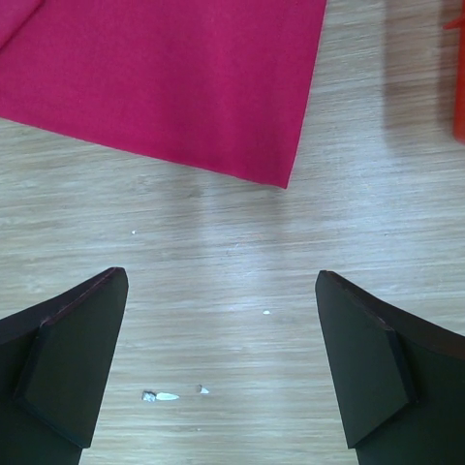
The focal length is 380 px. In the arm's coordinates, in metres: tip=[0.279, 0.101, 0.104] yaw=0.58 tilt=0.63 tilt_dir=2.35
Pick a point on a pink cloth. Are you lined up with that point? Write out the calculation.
Pink cloth: pixel (197, 82)
Spot straight below the gripper: (241, 223)
Offset right in the image ≈ -0.027 m
Offset up in the image ≈ 0.083 m
Image right, in the arm's axes = (cos(yaw), sin(yaw)) = (cos(0.58), sin(0.58)) = (0.836, 0.548)
Image up, in the arm's axes = (-sin(yaw), cos(yaw)) = (-0.548, 0.836)
Move = offset right × image right + offset up × image up = -0.027 × (0.836, 0.548) + 0.083 × (-0.548, 0.836) = (-0.068, 0.055) m
Target = tip + move = (0.279, 0.101) + (-0.068, 0.055) = (0.211, 0.156) m
Length of the move = √((-0.068)² + 0.055²) = 0.087 m
Lined up (within 0.02 m)? 0.087 ≥ 0.02, so no
